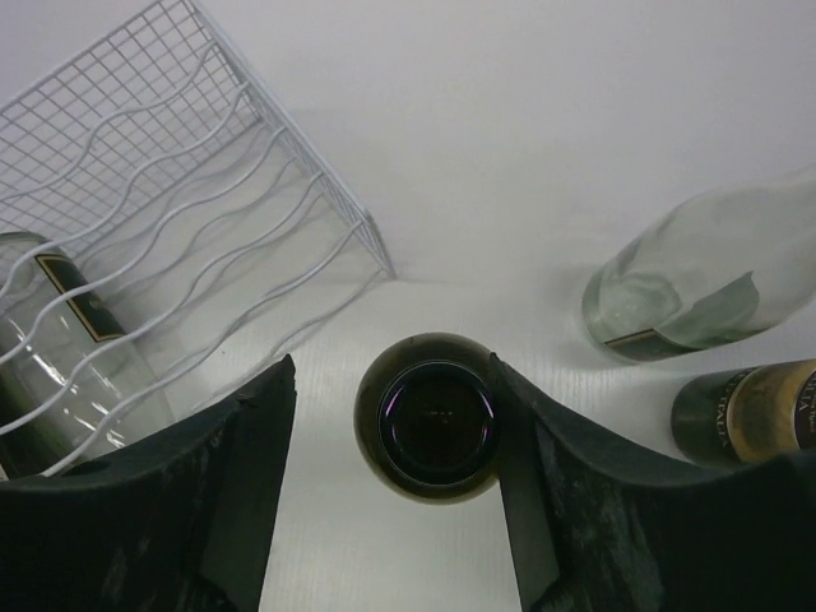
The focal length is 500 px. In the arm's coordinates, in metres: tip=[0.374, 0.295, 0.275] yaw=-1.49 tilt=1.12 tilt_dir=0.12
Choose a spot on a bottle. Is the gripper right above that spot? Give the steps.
Bottle: pixel (723, 268)
Going straight down, the gripper lands at: (429, 414)
Offset right in the image ≈ 0.145 m
Offset up in the image ≈ 0.055 m
Image right, in the arm's axes = (cos(yaw), sin(yaw)) = (cos(-1.49), sin(-1.49)) = (0.081, -0.997)
Image up, in the arm's axes = (-sin(yaw), cos(yaw)) = (0.997, 0.081)
Move = offset right × image right + offset up × image up = 0.145 × (0.081, -0.997) + 0.055 × (0.997, 0.081) = (0.067, -0.140) m
New position = tip + move = (0.374, 0.295) + (0.067, -0.140) = (0.441, 0.155) m
Distance to move = √(0.067² + (-0.140)²) = 0.155 m
Lined up (within 0.02 m)? 0.155 ≥ 0.02, so no
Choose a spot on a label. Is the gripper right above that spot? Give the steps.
Label: pixel (60, 270)
Going straight down, the gripper lands at: (429, 414)
Offset right in the image ≈ -0.266 m
Offset up in the image ≈ 0.101 m
Image right, in the arm's axes = (cos(yaw), sin(yaw)) = (cos(-1.49), sin(-1.49)) = (0.081, -0.997)
Image up, in the arm's axes = (-sin(yaw), cos(yaw)) = (0.997, 0.081)
Move = offset right × image right + offset up × image up = -0.266 × (0.081, -0.997) + 0.101 × (0.997, 0.081) = (0.079, 0.273) m
New position = tip + move = (0.374, 0.295) + (0.079, 0.273) = (0.453, 0.568) m
Distance to move = √(0.079² + 0.273²) = 0.284 m
Lined up (within 0.02 m)? 0.284 ≥ 0.02, so no
